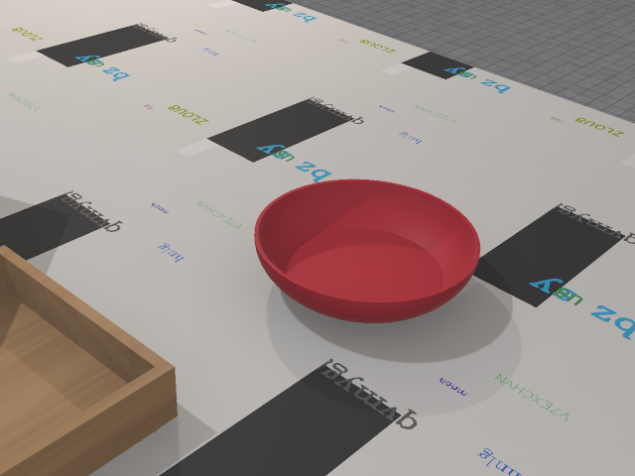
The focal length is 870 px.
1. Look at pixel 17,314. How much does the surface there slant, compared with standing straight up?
90 deg
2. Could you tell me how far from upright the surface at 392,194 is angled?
14 deg
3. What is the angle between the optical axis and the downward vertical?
57 deg
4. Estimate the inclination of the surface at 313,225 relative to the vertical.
47 deg
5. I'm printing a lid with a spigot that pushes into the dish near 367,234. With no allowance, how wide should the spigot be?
9.7cm
